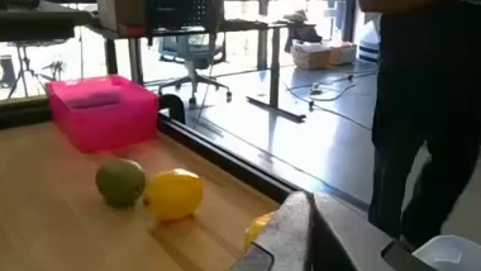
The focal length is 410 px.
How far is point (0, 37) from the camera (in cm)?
98.1
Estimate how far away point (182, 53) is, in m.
3.896
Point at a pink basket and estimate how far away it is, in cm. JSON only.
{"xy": [96, 131], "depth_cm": 56.5}
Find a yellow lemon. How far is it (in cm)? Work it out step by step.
Position in the image: (172, 199)
Endpoints: (144, 195), (201, 195)
Span in pixels = 201 - 144 = 57 px
True span ~ 5.6 cm
Depth = focal length * true span / span in pixels = 410 * 5.6 / 57 = 40.3 cm
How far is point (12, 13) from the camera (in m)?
0.995
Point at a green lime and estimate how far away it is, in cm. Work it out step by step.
Position in the image: (122, 175)
Endpoints: (120, 158), (120, 207)
Span in pixels = 207 - 158 = 49 px
True span ~ 5.2 cm
Depth = focal length * true span / span in pixels = 410 * 5.2 / 49 = 43.5 cm
